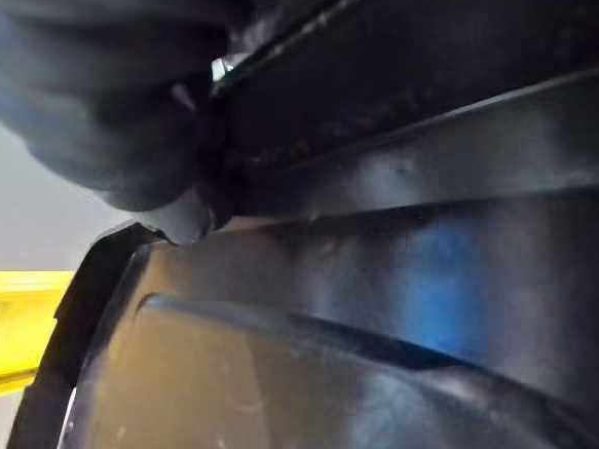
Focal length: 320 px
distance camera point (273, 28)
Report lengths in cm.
6.7 cm

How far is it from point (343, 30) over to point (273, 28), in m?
0.014 m

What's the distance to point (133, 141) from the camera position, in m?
0.066 m

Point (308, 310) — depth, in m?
0.084 m

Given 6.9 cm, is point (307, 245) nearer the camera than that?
nope

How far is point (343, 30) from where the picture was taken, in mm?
64 mm

